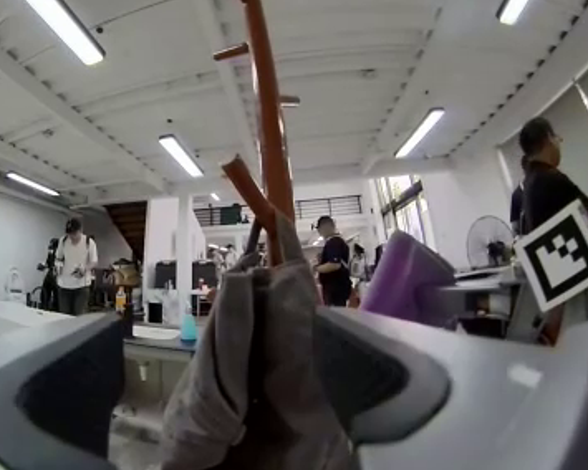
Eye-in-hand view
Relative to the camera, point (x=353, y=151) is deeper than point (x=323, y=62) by 6.4 feet.
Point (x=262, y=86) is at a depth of 0.9 feet.
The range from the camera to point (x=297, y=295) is 0.6 feet.
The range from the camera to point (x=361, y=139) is 11.9 feet.
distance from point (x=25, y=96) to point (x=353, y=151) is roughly 14.8 feet
